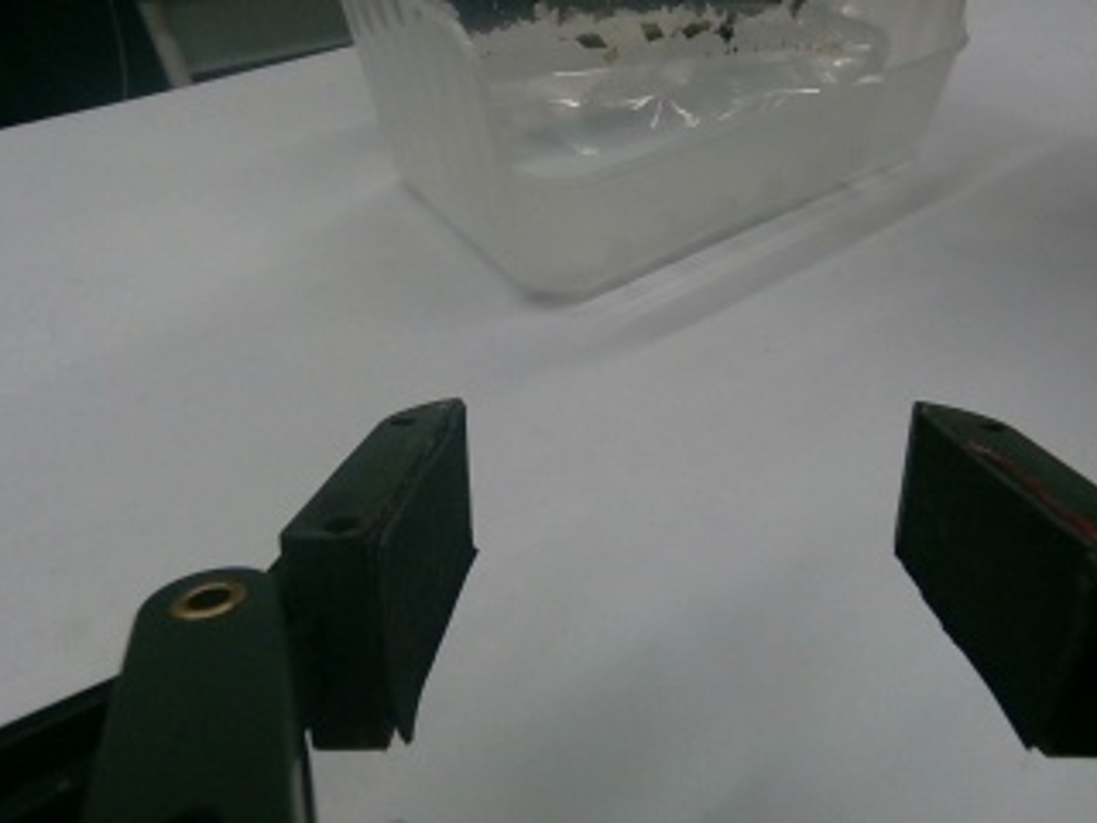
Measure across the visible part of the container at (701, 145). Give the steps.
Actual size ≈ 22.5 cm
Opposite edges: (392, 147), (913, 147)
Size in the image = 913 - 392 = 521 px
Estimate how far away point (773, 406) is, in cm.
23.0
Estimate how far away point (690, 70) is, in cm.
37.0
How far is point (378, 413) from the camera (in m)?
0.226
